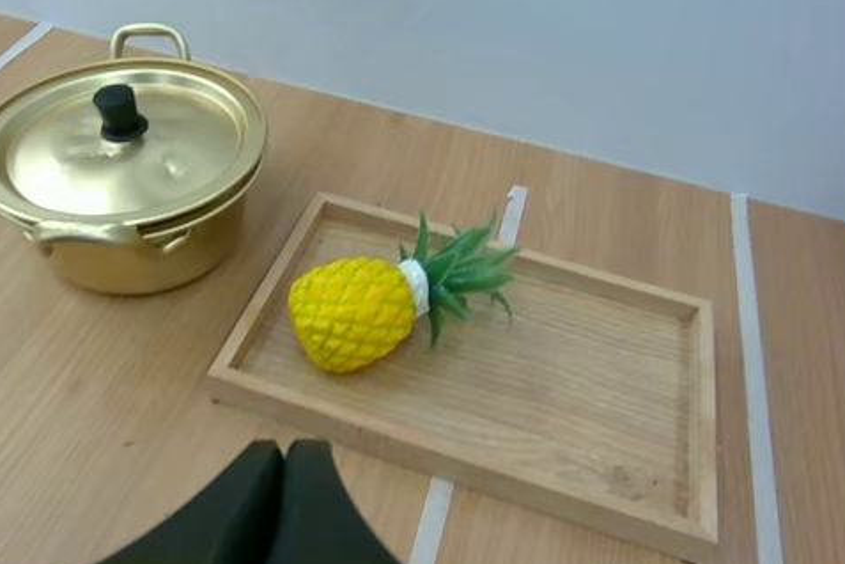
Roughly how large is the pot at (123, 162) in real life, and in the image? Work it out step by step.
Physical span ≈ 16.6 cm
Edges: (52, 76), (223, 256)
Span in the image = √((223 − 52)² + (256 − 76)²) = 248 px
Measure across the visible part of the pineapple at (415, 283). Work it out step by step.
Physical span ≈ 12.7 cm
Edges: (297, 329), (508, 248)
Span in the image = √((508 − 297)² + (329 − 248)²) = 226 px
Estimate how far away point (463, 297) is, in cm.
40.7
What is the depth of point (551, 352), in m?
0.41
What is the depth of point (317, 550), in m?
0.08
